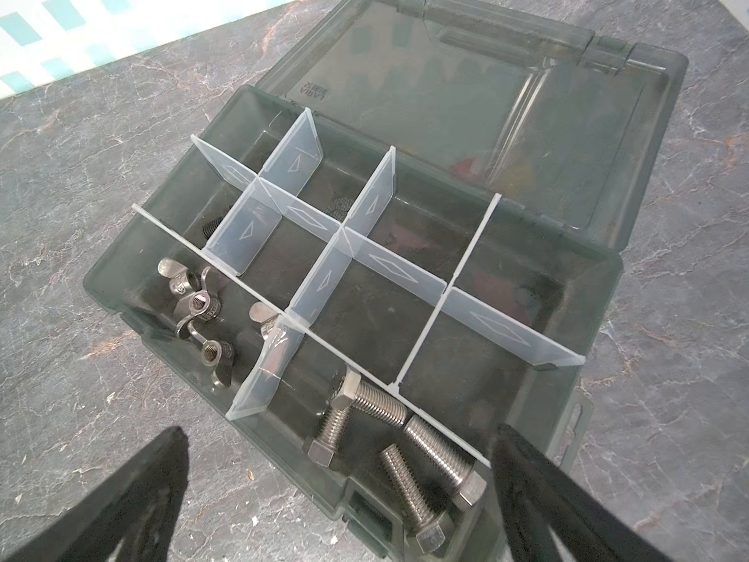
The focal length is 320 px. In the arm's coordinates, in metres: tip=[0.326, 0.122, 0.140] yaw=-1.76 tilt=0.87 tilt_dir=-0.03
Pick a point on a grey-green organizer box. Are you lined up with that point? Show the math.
Grey-green organizer box: at (438, 284)
Going straight down, the gripper lands at: (369, 425)
Error right in the picture ≈ 0.046 m
Error up in the picture ≈ 0.072 m
Picture right, in the arm's axes = (cos(yaw), sin(yaw)) = (cos(-1.76), sin(-1.76)) = (-0.188, -0.982)
Picture up, in the arm's axes = (-sin(yaw), cos(yaw)) = (0.982, -0.188)
Move = error right · picture right + error up · picture up = 0.046 · (-0.188, -0.982) + 0.072 · (0.982, -0.188) = (0.062, -0.059) m
Target = tip + move = (0.326, 0.122) + (0.062, -0.059) = (0.388, 0.063) m
Length of the move = √(0.062² + (-0.059)²) = 0.086 m
Lined up (within 0.02 m)? 0.086 ≥ 0.02, so no
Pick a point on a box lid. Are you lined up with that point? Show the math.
Box lid: at (529, 104)
Going straight down, the gripper lands at: (369, 425)
Error right in the picture ≈ 0.147 m
Error up in the picture ≈ 0.236 m
Picture right, in the arm's axes = (cos(yaw), sin(yaw)) = (cos(-1.76), sin(-1.76)) = (-0.188, -0.982)
Picture up, in the arm's axes = (-sin(yaw), cos(yaw)) = (0.982, -0.188)
Move = error right · picture right + error up · picture up = 0.147 · (-0.188, -0.982) + 0.236 · (0.982, -0.188) = (0.204, -0.189) m
Target = tip + move = (0.326, 0.122) + (0.204, -0.189) = (0.530, -0.067) m
Length of the move = √(0.204² + (-0.189)²) = 0.278 m
Lined up (within 0.02 m)? 0.278 ≥ 0.02, so no
